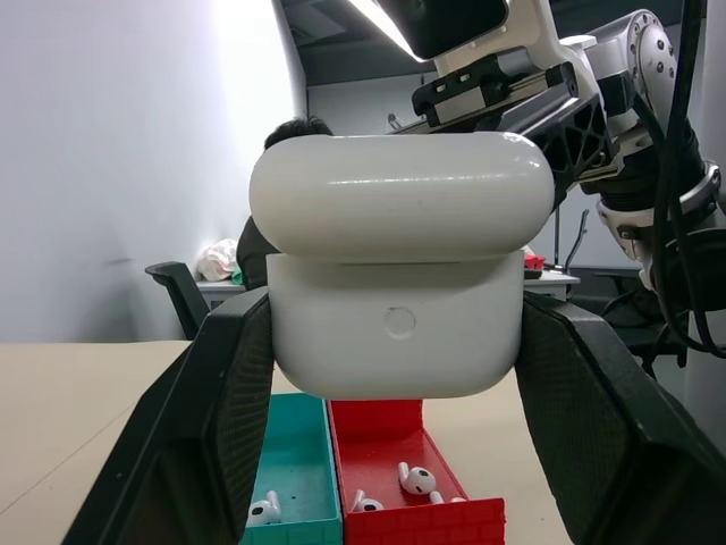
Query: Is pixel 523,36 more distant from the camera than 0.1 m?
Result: yep
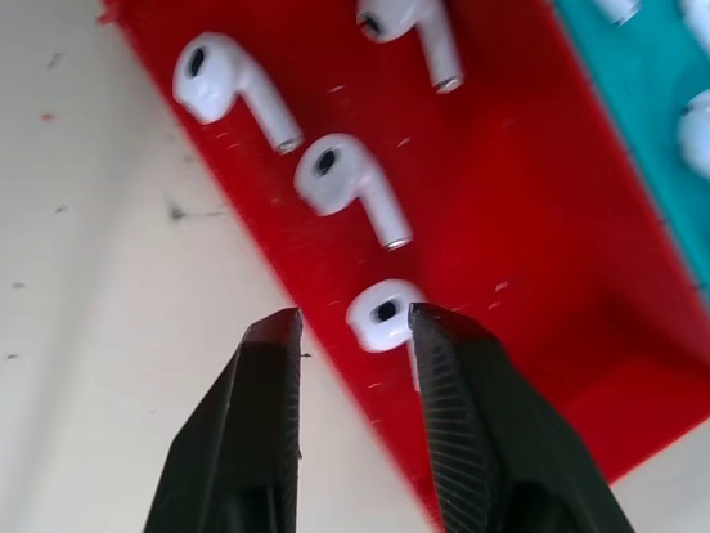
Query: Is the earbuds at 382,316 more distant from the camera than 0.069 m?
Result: yep
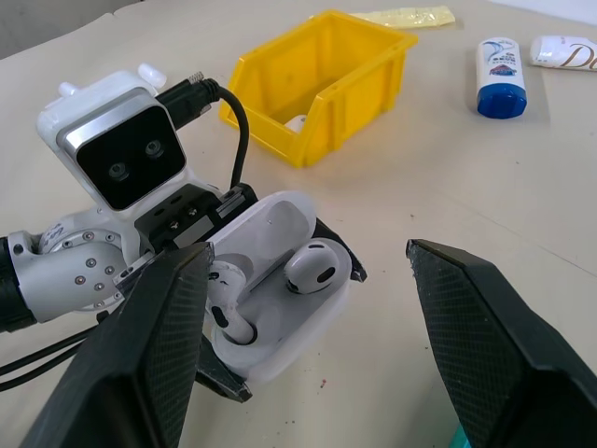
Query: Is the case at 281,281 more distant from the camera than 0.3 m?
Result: nope
